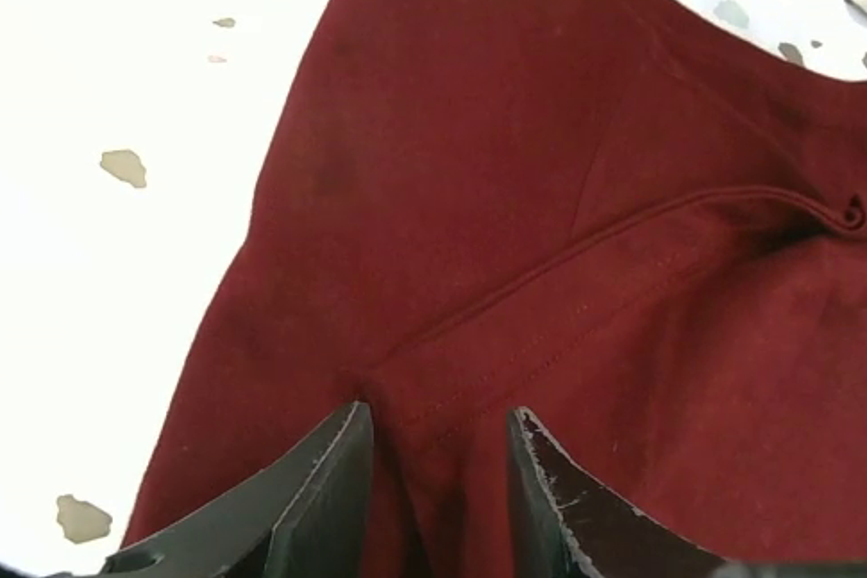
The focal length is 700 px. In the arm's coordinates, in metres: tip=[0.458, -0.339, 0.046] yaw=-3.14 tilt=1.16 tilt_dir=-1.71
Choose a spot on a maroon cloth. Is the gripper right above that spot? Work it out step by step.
Maroon cloth: at (547, 195)
Going straight down, the gripper lands at: (413, 430)
Error right in the image ≈ 0.041 m
Error up in the image ≈ 0.072 m
Image right, in the arm's axes = (cos(yaw), sin(yaw)) = (cos(-3.14), sin(-3.14)) = (-1.000, -0.002)
Image up, in the arm's axes = (-sin(yaw), cos(yaw)) = (0.002, -1.000)
Move = error right × image right + error up × image up = 0.041 × (-1.000, -0.002) + 0.072 × (0.002, -1.000) = (-0.041, -0.072) m
New position = tip + move = (0.458, -0.339) + (-0.041, -0.072) = (0.417, -0.411) m
Length of the move = √((-0.041)² + (-0.072)²) = 0.083 m
Lined up (within 0.02 m)? 0.083 ≥ 0.02, so no
